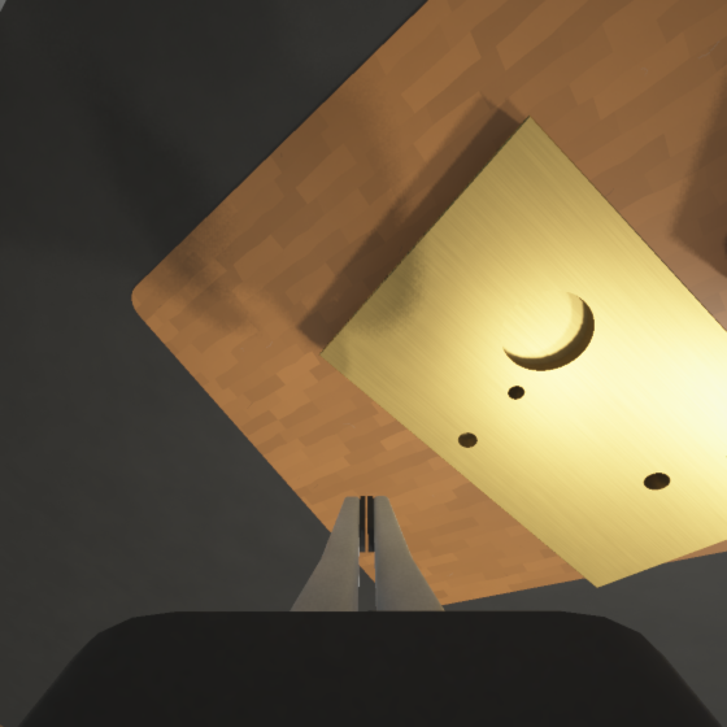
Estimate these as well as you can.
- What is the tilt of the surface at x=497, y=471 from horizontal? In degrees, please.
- 0°.
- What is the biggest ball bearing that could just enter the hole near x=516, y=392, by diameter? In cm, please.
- 0.8 cm.
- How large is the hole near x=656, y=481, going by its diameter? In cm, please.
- 1.1 cm.
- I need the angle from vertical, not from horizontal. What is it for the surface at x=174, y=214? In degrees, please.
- 90°.
